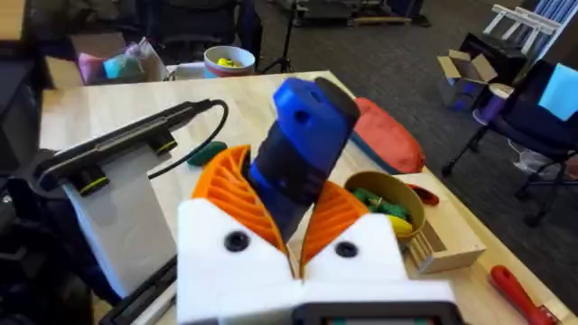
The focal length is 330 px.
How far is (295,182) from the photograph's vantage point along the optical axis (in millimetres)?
160

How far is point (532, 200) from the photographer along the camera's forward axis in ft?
7.370

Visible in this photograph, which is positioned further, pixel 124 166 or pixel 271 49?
pixel 271 49

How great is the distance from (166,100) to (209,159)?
0.786 feet

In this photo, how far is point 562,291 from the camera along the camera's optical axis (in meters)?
1.739

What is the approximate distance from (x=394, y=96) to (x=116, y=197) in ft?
9.905

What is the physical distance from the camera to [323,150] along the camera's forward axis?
0.491ft

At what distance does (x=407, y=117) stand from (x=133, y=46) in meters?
2.304

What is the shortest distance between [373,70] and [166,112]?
10.874ft

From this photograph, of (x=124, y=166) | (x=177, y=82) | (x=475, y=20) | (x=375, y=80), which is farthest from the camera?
(x=475, y=20)

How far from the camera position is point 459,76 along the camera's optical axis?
2832mm

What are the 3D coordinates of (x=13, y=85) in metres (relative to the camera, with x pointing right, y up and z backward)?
(-0.592, 0.154, -0.698)

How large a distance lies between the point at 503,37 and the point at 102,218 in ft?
13.556

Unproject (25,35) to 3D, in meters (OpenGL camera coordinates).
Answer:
(-0.916, 0.419, -1.131)

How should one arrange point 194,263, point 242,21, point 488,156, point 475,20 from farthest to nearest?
point 475,20
point 488,156
point 242,21
point 194,263

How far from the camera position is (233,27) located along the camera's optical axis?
6.700 ft

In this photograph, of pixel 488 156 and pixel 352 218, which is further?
pixel 488 156

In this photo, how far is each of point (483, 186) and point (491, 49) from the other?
1.419 meters

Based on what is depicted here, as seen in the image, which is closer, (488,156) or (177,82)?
(177,82)

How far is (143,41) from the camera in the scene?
1006mm

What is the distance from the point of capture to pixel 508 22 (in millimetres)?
3411

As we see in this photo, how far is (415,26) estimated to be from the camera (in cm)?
464.9

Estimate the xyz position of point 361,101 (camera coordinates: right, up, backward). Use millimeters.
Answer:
(164, 134, -789)
